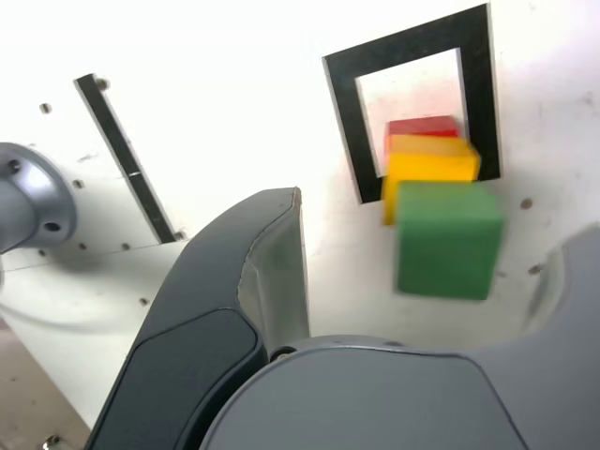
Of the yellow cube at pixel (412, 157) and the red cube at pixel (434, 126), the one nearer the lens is the yellow cube.
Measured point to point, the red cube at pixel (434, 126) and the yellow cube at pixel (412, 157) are 6 centimetres apart.
